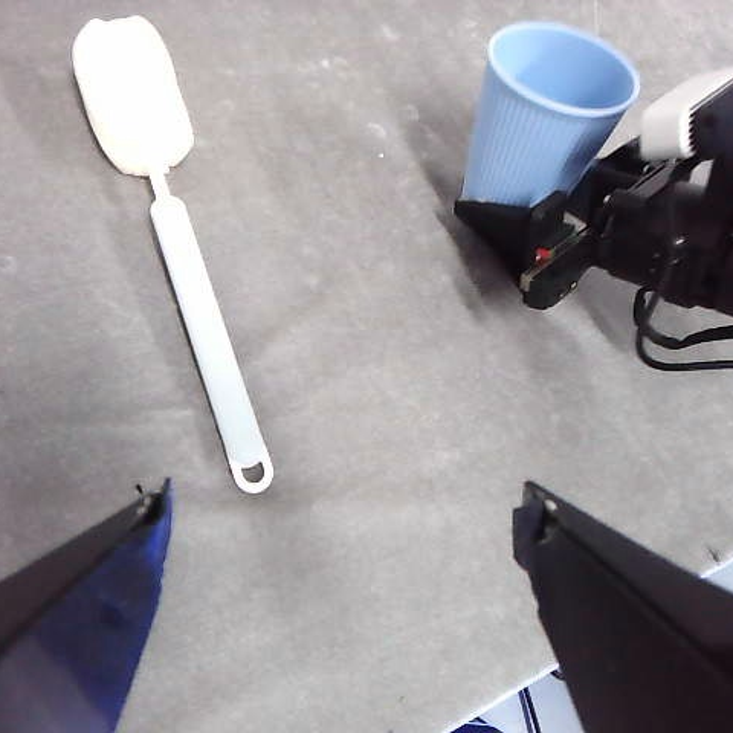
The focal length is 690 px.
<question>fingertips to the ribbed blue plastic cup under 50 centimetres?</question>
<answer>yes</answer>
